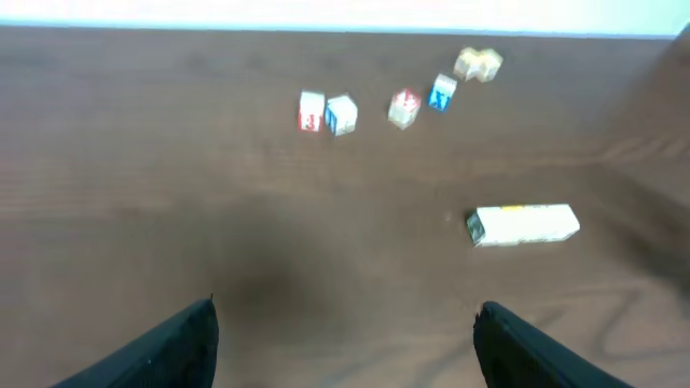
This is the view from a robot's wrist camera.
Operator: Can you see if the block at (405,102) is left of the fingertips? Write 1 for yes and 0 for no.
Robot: 0
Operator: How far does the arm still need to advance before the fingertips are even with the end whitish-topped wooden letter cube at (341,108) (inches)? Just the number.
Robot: 14.6
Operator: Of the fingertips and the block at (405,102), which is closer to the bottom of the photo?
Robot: the fingertips
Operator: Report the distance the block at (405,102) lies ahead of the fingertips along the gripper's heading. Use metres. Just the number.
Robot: 0.401
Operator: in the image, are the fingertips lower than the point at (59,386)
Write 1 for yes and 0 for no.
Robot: 0
